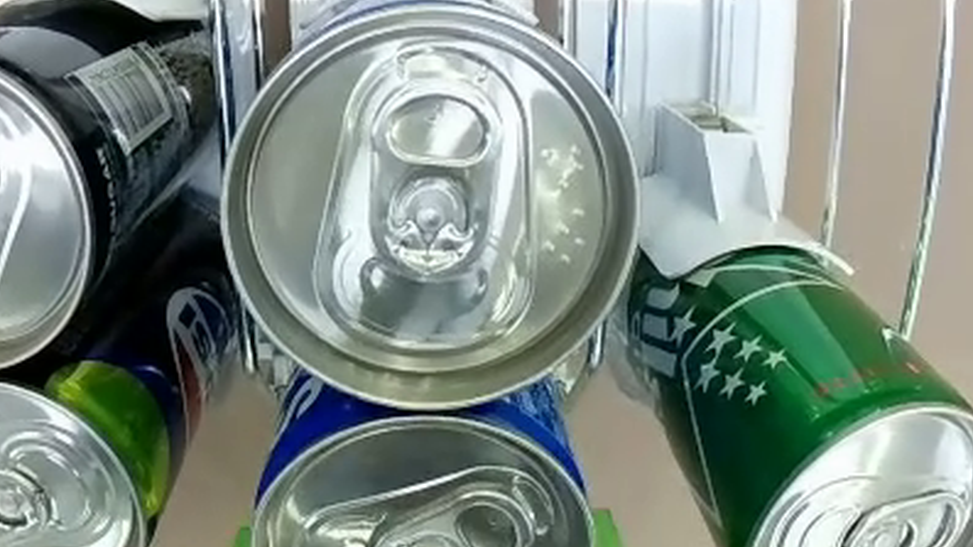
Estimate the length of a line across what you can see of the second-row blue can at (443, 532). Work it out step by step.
Physical size ≈ 4.9 cm
Opposite edges: (253, 526), (589, 537)
Apparent size = √((589 - 253)² + (537 - 526)²) = 336 px
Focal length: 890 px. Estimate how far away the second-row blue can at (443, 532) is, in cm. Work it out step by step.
Distance = focal length × physical size / apparent size = 890 × 4.9 / 336 = 13.0 cm
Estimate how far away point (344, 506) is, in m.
0.126
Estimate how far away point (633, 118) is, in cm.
23.0
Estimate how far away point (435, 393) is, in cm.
11.5
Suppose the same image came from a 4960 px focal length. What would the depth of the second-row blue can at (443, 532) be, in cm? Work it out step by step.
Distance = focal length × physical size / apparent size = 4960 × 4.9 / 336 = 72.3 cm
